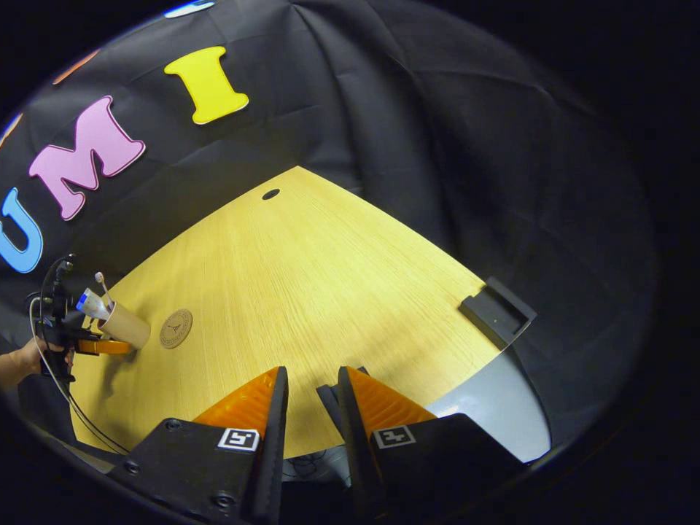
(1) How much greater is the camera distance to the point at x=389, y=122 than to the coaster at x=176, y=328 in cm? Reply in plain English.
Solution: Just about 17.2 centimeters.
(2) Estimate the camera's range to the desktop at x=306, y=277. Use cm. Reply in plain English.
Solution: Maybe 31.9 centimeters.
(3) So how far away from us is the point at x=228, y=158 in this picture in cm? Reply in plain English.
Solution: Roughly 53.0 centimeters from the viewpoint.
